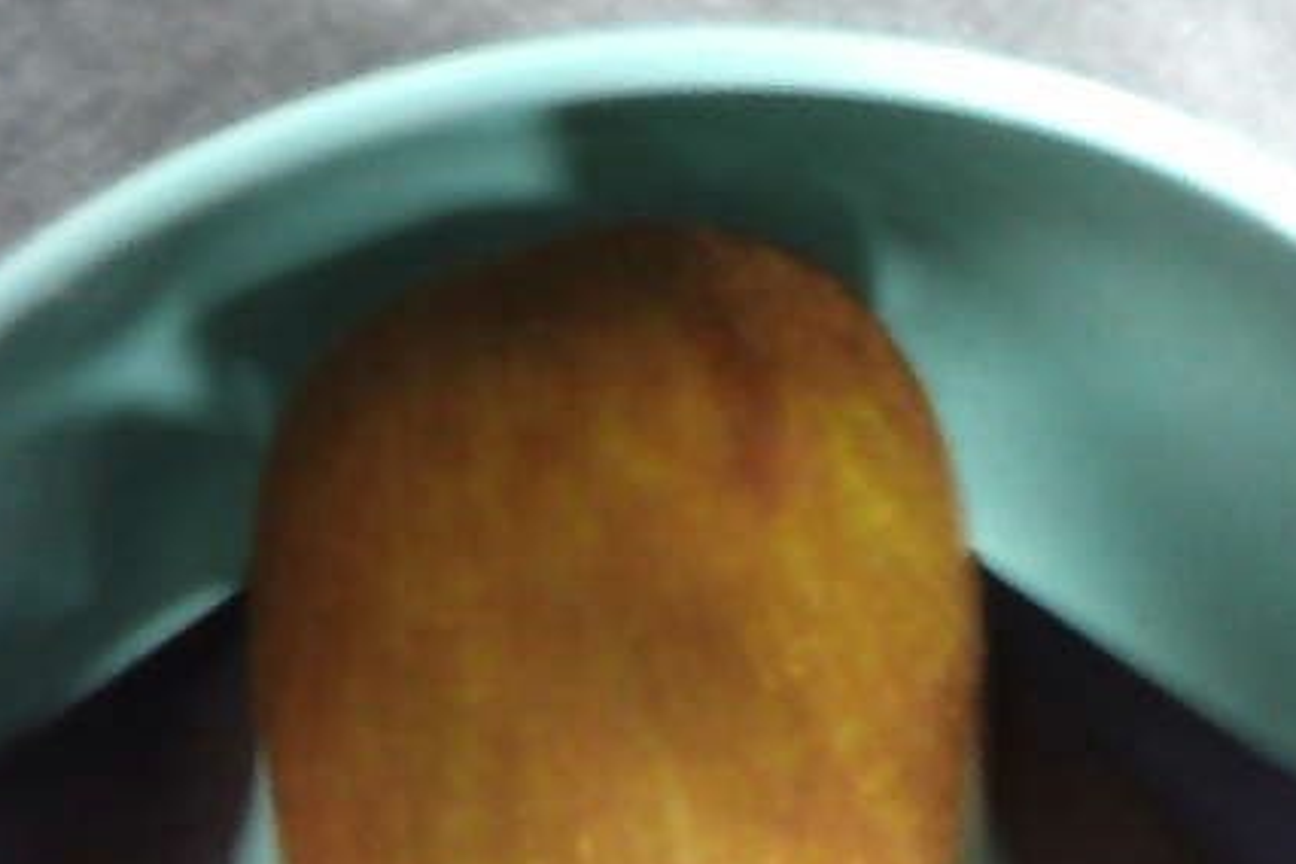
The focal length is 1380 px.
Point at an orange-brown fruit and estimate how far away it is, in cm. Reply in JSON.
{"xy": [616, 582], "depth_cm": 9.0}
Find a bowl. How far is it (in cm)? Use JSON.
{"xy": [1239, 445], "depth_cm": 12.9}
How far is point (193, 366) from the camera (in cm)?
10.1
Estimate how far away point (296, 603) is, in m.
0.095
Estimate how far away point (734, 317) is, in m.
0.097
